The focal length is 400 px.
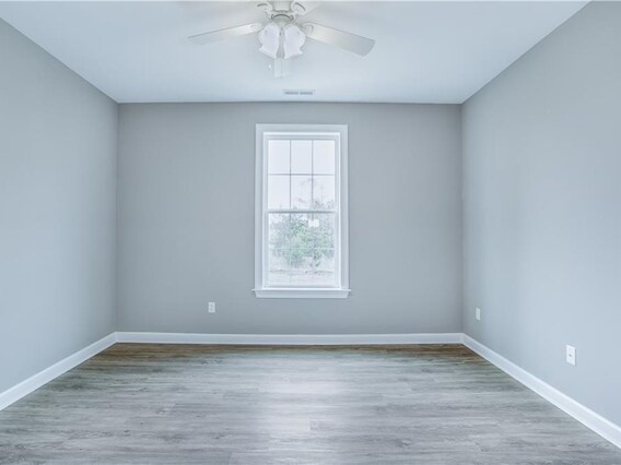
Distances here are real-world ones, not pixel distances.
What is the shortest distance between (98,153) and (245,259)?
1769mm

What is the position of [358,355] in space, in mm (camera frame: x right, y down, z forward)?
(453, 1178, 3818)

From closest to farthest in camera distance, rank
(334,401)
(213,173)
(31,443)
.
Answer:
(31,443) → (334,401) → (213,173)

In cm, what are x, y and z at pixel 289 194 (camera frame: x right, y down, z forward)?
(-23, -41, 427)

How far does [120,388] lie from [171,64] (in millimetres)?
2600

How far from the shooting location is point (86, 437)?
224 centimetres

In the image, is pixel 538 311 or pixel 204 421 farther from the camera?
pixel 538 311

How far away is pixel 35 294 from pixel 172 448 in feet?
5.44

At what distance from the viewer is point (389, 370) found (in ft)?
11.2

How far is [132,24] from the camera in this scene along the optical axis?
264 centimetres

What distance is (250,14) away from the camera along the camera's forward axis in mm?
2558

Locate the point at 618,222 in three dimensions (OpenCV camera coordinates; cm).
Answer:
(171, -6, 227)

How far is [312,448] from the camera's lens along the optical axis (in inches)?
85.1

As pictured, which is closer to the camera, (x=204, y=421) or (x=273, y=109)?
(x=204, y=421)

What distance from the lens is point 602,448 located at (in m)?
2.23

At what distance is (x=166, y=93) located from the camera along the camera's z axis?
12.8 feet

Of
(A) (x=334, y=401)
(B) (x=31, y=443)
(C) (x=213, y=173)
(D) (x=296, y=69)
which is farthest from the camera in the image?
(C) (x=213, y=173)

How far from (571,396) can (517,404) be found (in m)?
0.32

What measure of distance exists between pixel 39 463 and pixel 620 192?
3404 millimetres

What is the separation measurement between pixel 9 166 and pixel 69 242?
89cm

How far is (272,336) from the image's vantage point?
13.6 ft

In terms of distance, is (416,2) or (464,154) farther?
(464,154)

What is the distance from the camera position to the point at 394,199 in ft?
13.9
